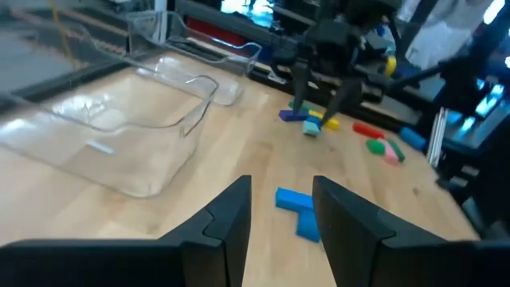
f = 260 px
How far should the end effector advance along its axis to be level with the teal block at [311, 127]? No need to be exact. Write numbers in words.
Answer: Forty-two centimetres
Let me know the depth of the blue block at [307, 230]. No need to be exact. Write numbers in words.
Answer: Thirty-one centimetres
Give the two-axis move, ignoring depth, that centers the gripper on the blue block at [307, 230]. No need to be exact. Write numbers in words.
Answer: Right five centimetres and down fifteen centimetres
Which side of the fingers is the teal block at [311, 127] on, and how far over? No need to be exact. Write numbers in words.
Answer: Right ten centimetres
